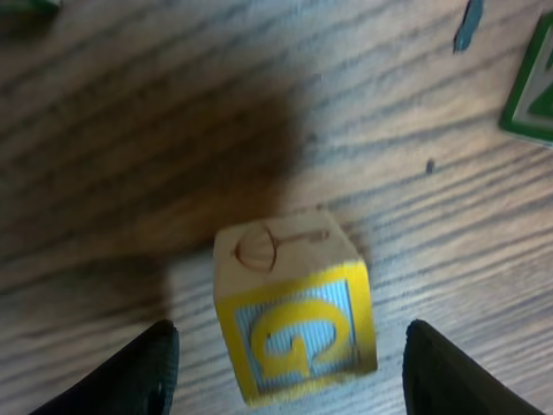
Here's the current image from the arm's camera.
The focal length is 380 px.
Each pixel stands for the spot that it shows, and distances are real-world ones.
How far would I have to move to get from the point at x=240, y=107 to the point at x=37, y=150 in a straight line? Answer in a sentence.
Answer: In the real scene, the point at x=240, y=107 and the point at x=37, y=150 are separated by 46 mm, point to point.
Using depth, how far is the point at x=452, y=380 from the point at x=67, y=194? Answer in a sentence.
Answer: The distance of the point at x=452, y=380 from the point at x=67, y=194 is about 91 mm.
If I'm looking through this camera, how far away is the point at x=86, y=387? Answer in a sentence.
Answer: The distance between the lens and the point at x=86, y=387 is 63 mm.
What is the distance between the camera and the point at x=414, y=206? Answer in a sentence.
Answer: Measured from the camera, the point at x=414, y=206 is 101 mm away.
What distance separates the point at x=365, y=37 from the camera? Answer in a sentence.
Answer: The camera depth at the point at x=365, y=37 is 84 mm.
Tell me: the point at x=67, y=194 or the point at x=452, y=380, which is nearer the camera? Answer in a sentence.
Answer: Of the point at x=67, y=194 and the point at x=452, y=380, nearest the camera position is the point at x=452, y=380.
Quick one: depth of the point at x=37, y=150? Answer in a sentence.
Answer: The photo places the point at x=37, y=150 at a depth of 84 mm.
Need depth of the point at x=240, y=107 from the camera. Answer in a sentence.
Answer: The z-distance from the camera to the point at x=240, y=107 is 86 mm.
